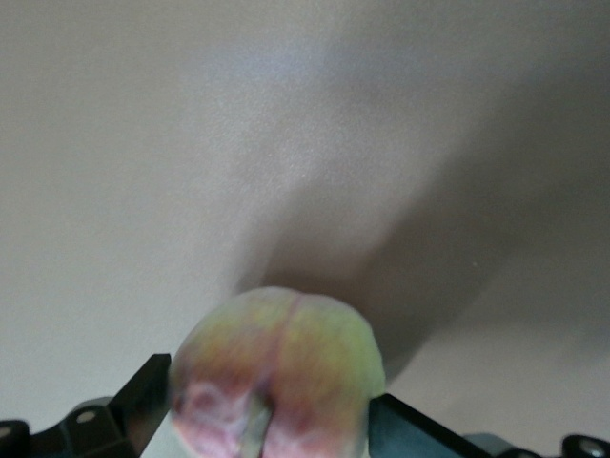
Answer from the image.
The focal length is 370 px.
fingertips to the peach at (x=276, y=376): 5 cm
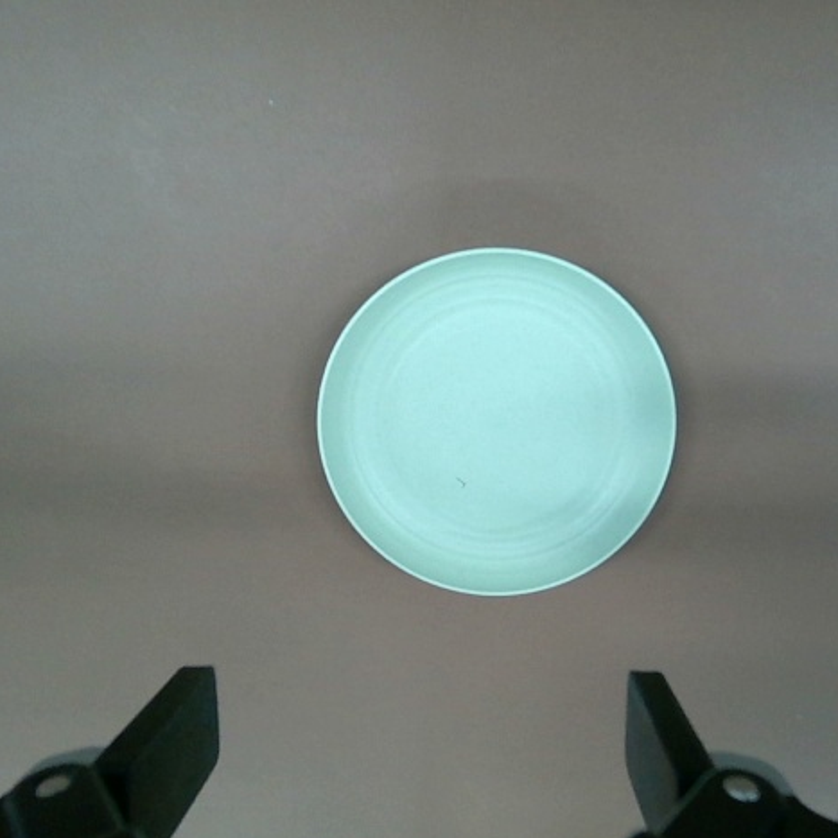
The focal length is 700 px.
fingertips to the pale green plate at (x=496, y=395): 30 cm
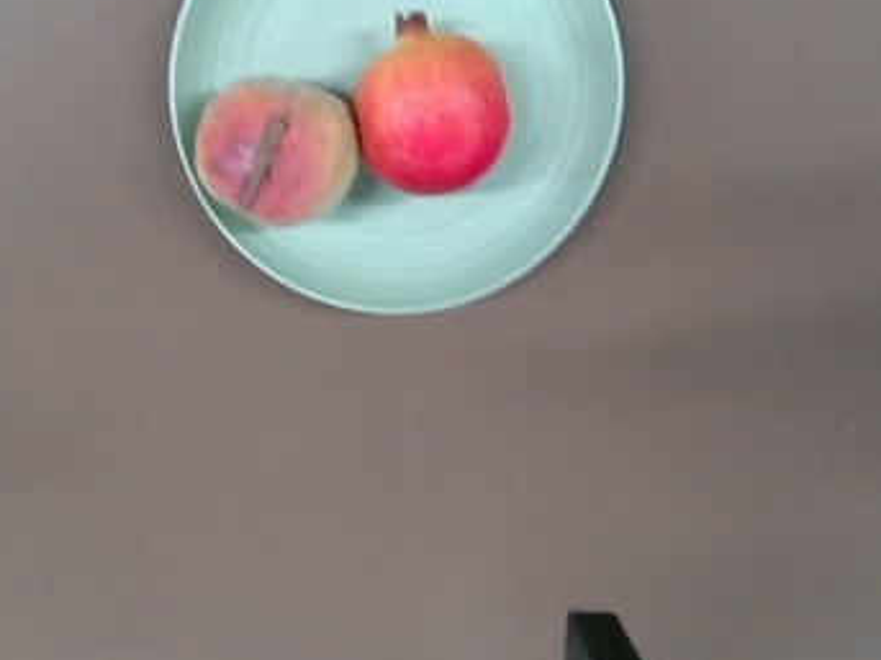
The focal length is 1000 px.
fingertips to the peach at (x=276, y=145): 30 cm
